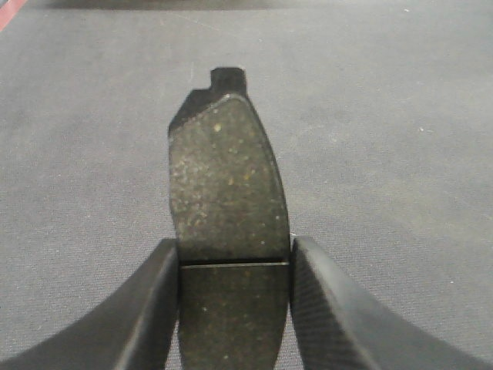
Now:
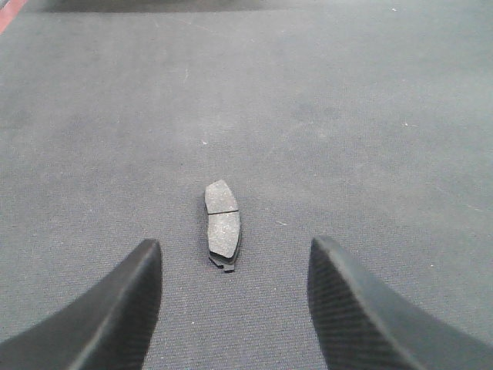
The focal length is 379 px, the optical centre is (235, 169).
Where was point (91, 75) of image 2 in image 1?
[93, 74]
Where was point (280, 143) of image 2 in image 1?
[288, 148]
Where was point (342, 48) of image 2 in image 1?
[353, 49]
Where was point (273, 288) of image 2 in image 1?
hidden
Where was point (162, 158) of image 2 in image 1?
[165, 161]
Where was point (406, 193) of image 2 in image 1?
[423, 203]
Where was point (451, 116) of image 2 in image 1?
[469, 122]
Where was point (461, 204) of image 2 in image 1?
[481, 216]
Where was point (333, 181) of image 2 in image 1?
[345, 189]
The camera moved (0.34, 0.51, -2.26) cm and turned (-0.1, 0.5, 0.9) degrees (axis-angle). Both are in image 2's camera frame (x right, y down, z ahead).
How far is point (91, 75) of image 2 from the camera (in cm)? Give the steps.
Match in image 1: (93, 74)
Lens distortion: small
Corrected for the turn = (93, 74) rotated by (0.1, -0.5, -0.9) degrees = (88, 75)
Disparity in x = 88 - 91 = -3 px, too small to triangulate
Depth ≈ 60.2 cm
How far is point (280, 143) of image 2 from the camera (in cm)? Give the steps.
Match in image 1: (288, 148)
Lens distortion: small
Corrected for the turn = (288, 148) rotated by (0.1, -0.5, -0.9) degrees = (284, 147)
Disparity in x = 284 - 280 = 4 px, too small to triangulate
Depth ≈ 48.4 cm
